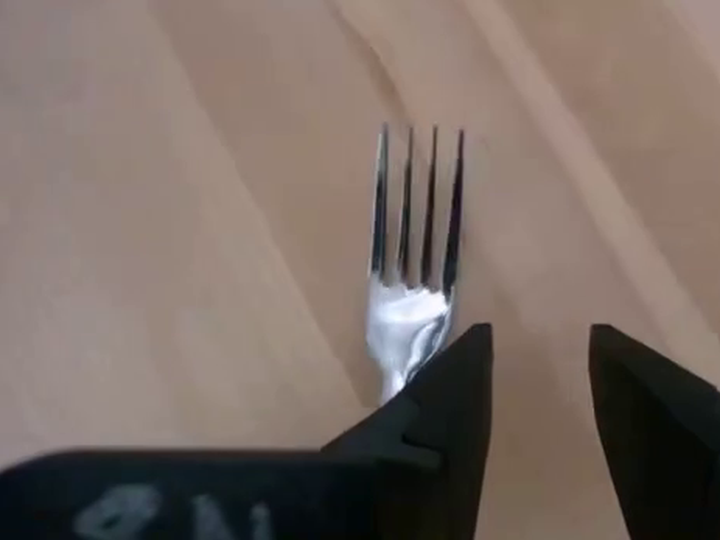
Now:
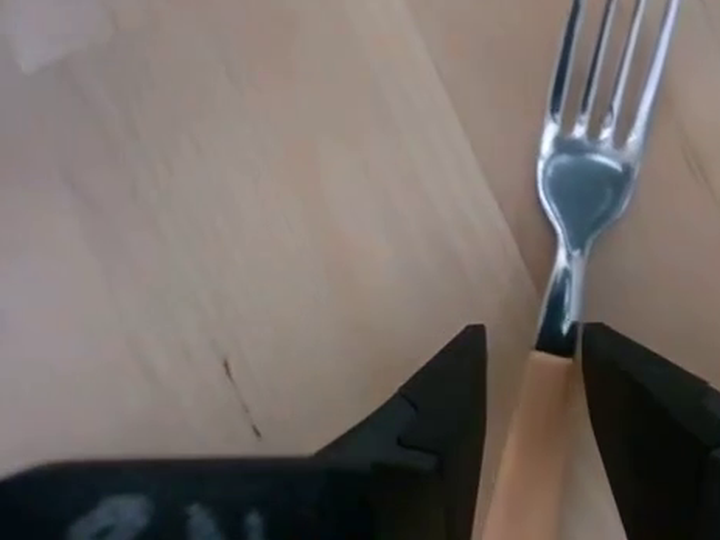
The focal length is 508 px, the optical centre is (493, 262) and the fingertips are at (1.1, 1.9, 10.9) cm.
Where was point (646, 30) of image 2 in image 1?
[443, 193]
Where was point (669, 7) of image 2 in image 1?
[460, 169]
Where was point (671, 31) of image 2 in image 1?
[464, 191]
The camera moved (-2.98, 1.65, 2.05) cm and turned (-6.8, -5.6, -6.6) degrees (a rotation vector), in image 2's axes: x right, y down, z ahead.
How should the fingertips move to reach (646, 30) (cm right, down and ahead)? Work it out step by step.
Same point in image 1: (443, 193)
Lens distortion: small
With the camera's turn undone = (443, 193) rotated by (6.8, 5.6, 6.6) degrees = (504, 128)
Shift in x = 504 - 646 = -142 px
Pixels from centre = 504 - 493 = 11 px
Depth = (focal length · move right - pixels from centre · move ahead) / shift = (508 · (-2.98) - 11 · 2.05) / (-142) = (-1513.84 - 22.55) / (-142) = -1536.39 / (-142) = 10.8 cm
Right of the camera = (x - centre x) · depth / focal length = (646 - 493) · 10.8 / 508 = 3.3 cm
Down from the camera = (y - centre y) · depth / focal length = (30 - 262) · 10.8 / 508 = -4.9 cm
From the fingertips = (right, down, depth) - fingertips = (3.3, -4.9, 10.8) - (1.1, 1.9, 10.9) = (2.2, -6.8, -0.1) cm
Between the fingers? no
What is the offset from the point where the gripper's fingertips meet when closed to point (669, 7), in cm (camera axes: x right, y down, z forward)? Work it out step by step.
Same point in image 1: (460, 169)
Lens distortion: small
With the camera's turn undone = (460, 169) rotated by (6.8, 5.6, 6.6) degrees = (524, 105)
Shift in x = 524 - 669 = -145 px
Pixels from centre = 524 - 493 = 31 px
Depth = (focal length · move right - pixels from centre · move ahead) / shift = (508 · (-2.98) - 31 · 2.05) / (-145) = (-1513.84 - 63.55) / (-145) = -1577.39 / (-145) = 10.9 cm
Right of the camera = (x - centre x) · depth / focal length = (669 - 493) · 10.9 / 508 = 3.8 cm
Down from the camera = (y - centre y) · depth / focal length = (7 - 262) · 10.9 / 508 = -5.5 cm
From the fingertips = (right, down, depth) - fingertips = (3.8, -5.5, 10.9) - (1.1, 1.9, 10.9) = (2.7, -7.4, 0.0) cm
Between the fingers? no
